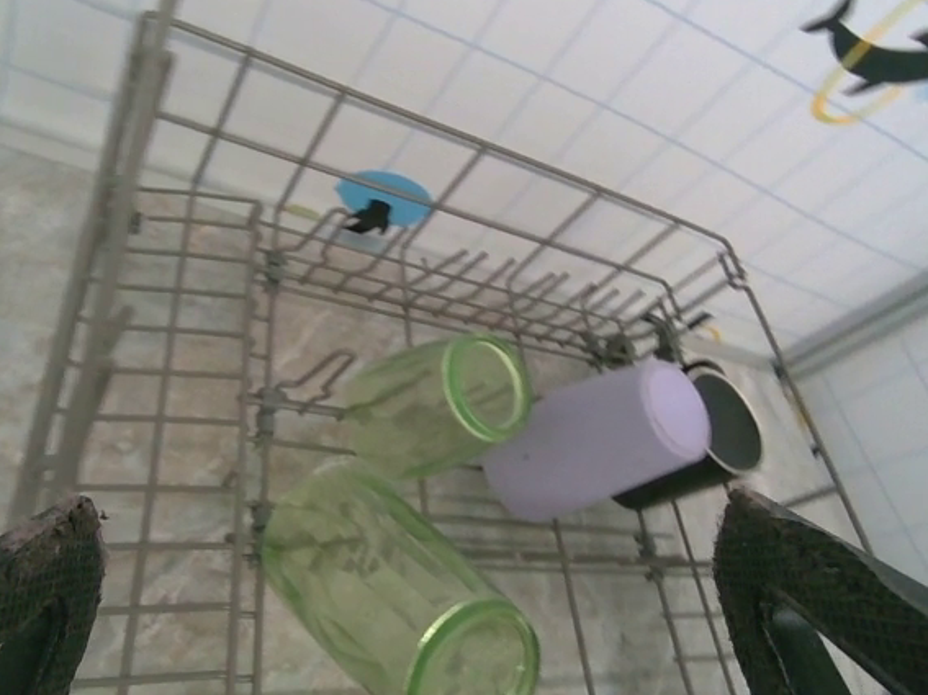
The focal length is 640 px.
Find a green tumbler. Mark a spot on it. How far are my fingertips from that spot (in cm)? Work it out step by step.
Where the fingertips would meet: at (411, 529), depth ≈ 9.6 cm
Green tumbler: at (401, 612), depth ≈ 25.1 cm
Ahead = object depth − fingertip depth = 25.1 − 9.6 = 15.5 cm
Right of the fingertips ≈ -0.2 cm
Down from the fingertips ≈ 8.6 cm
Straight-line distance = √(ahead² + right² + down²) = √(15.5² + (-0.2)² + 8.6²) = 17.7 cm
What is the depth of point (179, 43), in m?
0.446
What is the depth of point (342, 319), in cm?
51.5
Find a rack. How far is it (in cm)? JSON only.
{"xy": [184, 404], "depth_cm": 41.0}
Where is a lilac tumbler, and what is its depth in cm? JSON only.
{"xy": [612, 432], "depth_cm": 36.9}
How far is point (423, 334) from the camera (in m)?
0.549
